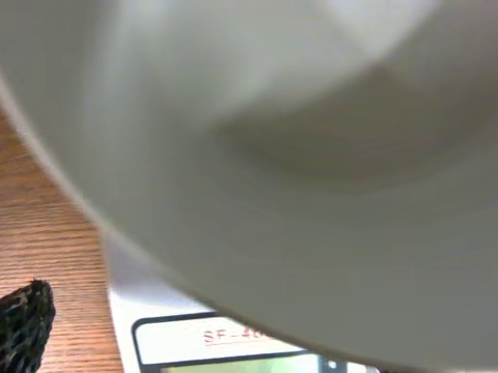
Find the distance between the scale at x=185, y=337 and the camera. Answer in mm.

Approximately 109 mm.

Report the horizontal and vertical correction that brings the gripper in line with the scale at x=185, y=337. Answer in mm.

9 mm left, 20 mm down.

